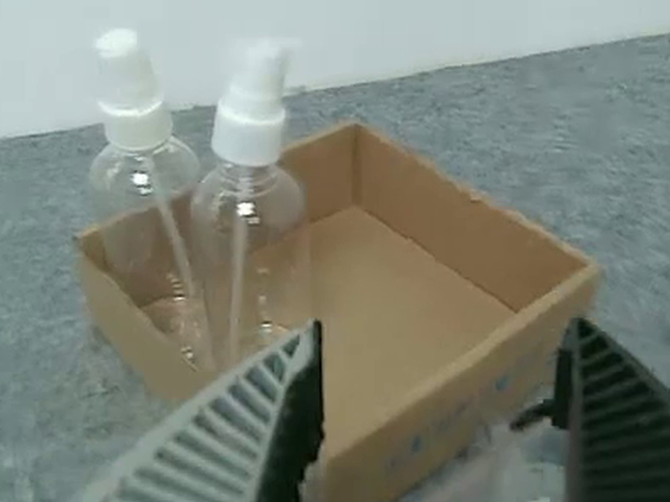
**Question:** Need the closer of the spot at pixel x=115, y=114 and the spot at pixel x=613, y=438 to the camera.
A. the spot at pixel x=613, y=438
B. the spot at pixel x=115, y=114
**Answer:** A. the spot at pixel x=613, y=438

**Question:** Would you say the spot at pixel x=227, y=355 sits under 800 mm away from the camera?
A. No
B. Yes
**Answer:** B. Yes

**Question:** Which of the two, the spot at pixel x=254, y=71 or the spot at pixel x=117, y=342, is further from the camera?
A. the spot at pixel x=117, y=342
B. the spot at pixel x=254, y=71
**Answer:** A. the spot at pixel x=117, y=342

**Question:** What's the camera's distance to the spot at pixel x=242, y=225?
A. 666 mm
B. 1347 mm
C. 163 mm
D. 329 mm
**Answer:** D. 329 mm

